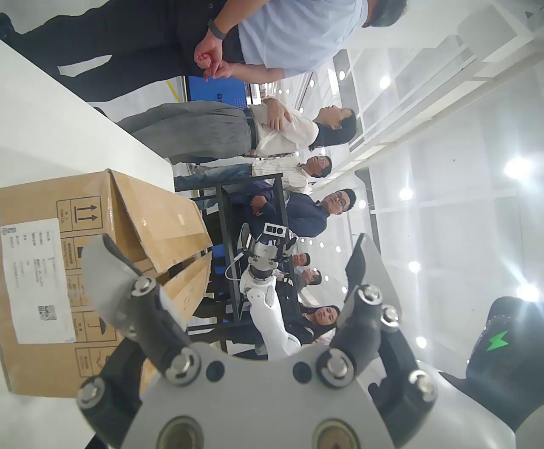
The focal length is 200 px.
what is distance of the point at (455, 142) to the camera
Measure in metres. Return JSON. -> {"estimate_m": 3.995}
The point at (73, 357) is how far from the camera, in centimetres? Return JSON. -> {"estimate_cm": 18.4}
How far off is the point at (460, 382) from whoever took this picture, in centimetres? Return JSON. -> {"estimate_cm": 37.6}
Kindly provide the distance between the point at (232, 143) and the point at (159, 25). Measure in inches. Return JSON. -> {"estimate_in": 21.4}
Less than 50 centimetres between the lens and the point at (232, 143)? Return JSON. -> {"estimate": false}
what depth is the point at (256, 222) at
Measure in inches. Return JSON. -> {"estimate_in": 61.3}
